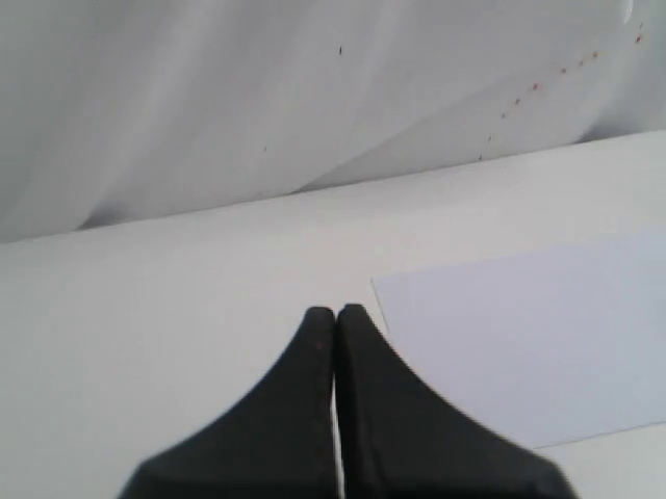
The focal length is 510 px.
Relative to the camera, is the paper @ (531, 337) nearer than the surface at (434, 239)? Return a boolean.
true
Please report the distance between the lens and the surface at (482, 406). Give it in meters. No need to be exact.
Somewhere near 0.37m.
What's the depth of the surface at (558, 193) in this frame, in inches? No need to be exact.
Estimated at 25in.
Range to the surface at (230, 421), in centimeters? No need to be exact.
7cm, roughly.
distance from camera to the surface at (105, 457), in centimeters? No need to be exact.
Somewhere near 37cm.
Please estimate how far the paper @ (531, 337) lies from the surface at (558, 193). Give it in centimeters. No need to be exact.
Somewhere around 27cm.
